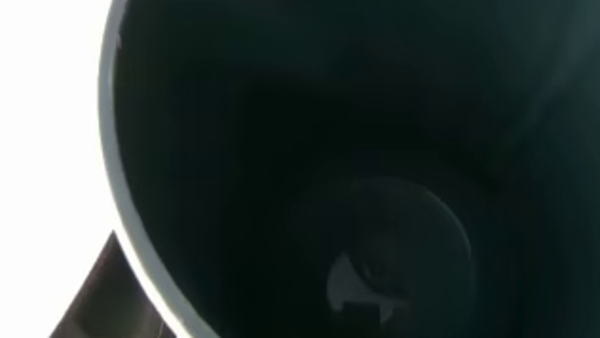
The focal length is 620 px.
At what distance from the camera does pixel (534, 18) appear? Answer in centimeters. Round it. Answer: Approximately 10 centimeters.
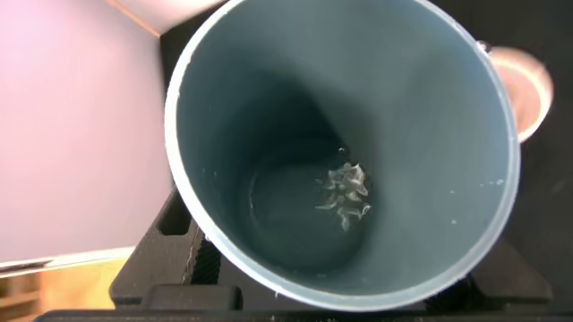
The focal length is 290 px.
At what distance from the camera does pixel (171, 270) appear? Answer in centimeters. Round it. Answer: Approximately 7 centimeters.
